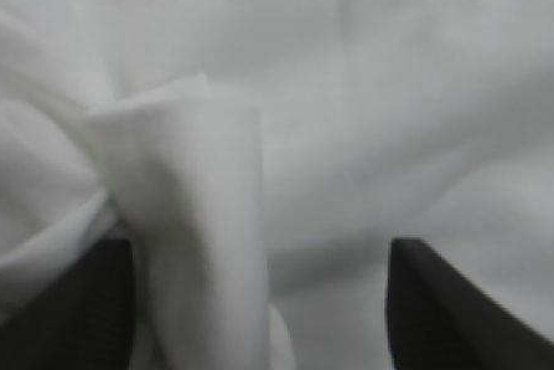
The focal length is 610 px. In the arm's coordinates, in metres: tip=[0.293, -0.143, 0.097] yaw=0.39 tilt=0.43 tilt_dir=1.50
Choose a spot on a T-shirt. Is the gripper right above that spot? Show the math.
T-shirt: pixel (191, 176)
Going straight down, the gripper lands at: (252, 266)
Offset right in the picture ≈ -0.013 m
Offset up in the picture ≈ 0.021 m
Picture right, in the arm's axes = (cos(yaw), sin(yaw)) = (cos(0.39), sin(0.39)) = (0.925, 0.380)
Picture up, in the arm's axes = (-sin(yaw), cos(yaw)) = (-0.380, 0.925)
Move = offset right × picture right + offset up × picture up = -0.013 × (0.925, 0.380) + 0.021 × (-0.380, 0.925) = (-0.020, 0.014) m
Goal = tip + move = (0.293, -0.143) + (-0.020, 0.014) = (0.273, -0.129) m
Length of the move = √((-0.020)² + 0.014²) = 0.024 m
Lined up (within 0.02 m)? 0.024 ≥ 0.02, so no
